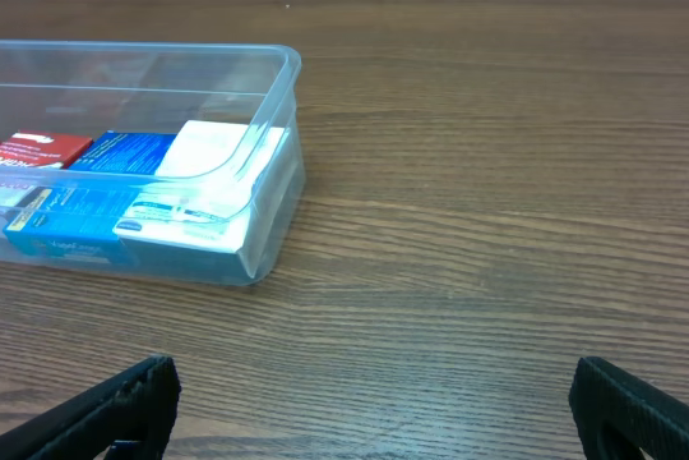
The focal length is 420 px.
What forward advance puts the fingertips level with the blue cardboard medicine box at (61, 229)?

Approximately 6.1in.

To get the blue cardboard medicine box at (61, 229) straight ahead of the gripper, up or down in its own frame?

Down.

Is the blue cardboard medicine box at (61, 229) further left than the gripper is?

Yes

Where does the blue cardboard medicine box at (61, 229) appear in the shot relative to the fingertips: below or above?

Above.

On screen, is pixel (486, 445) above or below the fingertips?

Below.

